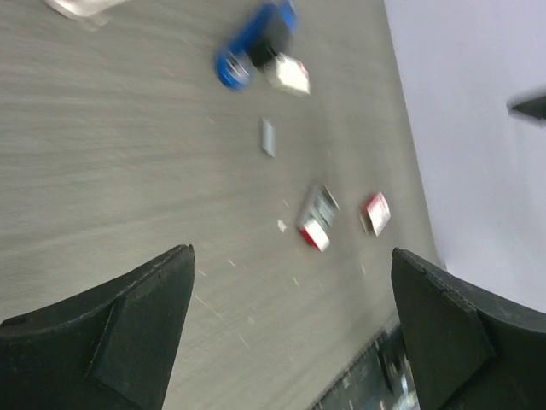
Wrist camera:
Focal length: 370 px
**What is the distance between the camera and the surface at column 266, row 120? Use mm.**
404 millimeters

**The surface at column 320, row 164 is it farther from camera than the surface at column 393, row 59? Yes or no?**
no

**How distant is the surface at column 393, row 59 from the surface at column 266, row 120? Use mm.**
501 millimeters

